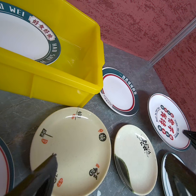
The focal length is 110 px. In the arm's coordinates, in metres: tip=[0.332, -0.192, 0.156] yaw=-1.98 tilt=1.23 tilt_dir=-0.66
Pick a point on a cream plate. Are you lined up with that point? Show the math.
Cream plate: at (71, 144)
Going straight down, the gripper lands at: (62, 177)
Offset right in the picture ~ 0.004 m
Offset up in the picture ~ 0.052 m
Picture right, in the arm's axes = (cos(yaw), sin(yaw)) = (cos(-1.98), sin(-1.98)) = (-0.398, -0.917)
Picture up, in the arm's axes = (-sin(yaw), cos(yaw)) = (0.917, -0.398)
Move = offset right * picture right + offset up * picture up = 0.004 * (-0.398, -0.917) + 0.052 * (0.917, -0.398) = (0.046, -0.024) m
Goal = tip + move = (0.332, -0.192) + (0.046, -0.024) = (0.378, -0.216) m
Length of the move = sqrt(0.046**2 + (-0.024)**2) = 0.052 m
Lined up (within 0.02 m)? 0.052 >= 0.02, so no
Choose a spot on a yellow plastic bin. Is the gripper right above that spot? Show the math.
Yellow plastic bin: at (6, 71)
Going straight down, the gripper lands at: (62, 177)
Offset right in the picture ~ -0.126 m
Offset up in the picture ~ 0.112 m
Picture right, in the arm's axes = (cos(yaw), sin(yaw)) = (cos(-1.98), sin(-1.98)) = (-0.398, -0.917)
Picture up, in the arm's axes = (-sin(yaw), cos(yaw)) = (0.917, -0.398)
Move = offset right * picture right + offset up * picture up = -0.126 * (-0.398, -0.917) + 0.112 * (0.917, -0.398) = (0.153, 0.071) m
Goal = tip + move = (0.332, -0.192) + (0.153, 0.071) = (0.485, -0.121) m
Length of the move = sqrt(0.153**2 + 0.071**2) = 0.169 m
Lined up (within 0.02 m)? 0.169 >= 0.02, so no
